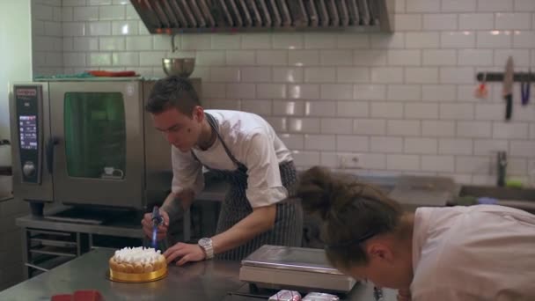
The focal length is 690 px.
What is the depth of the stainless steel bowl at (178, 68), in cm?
446.1
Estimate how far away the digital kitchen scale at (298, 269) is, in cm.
219.9
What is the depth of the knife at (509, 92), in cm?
410.9
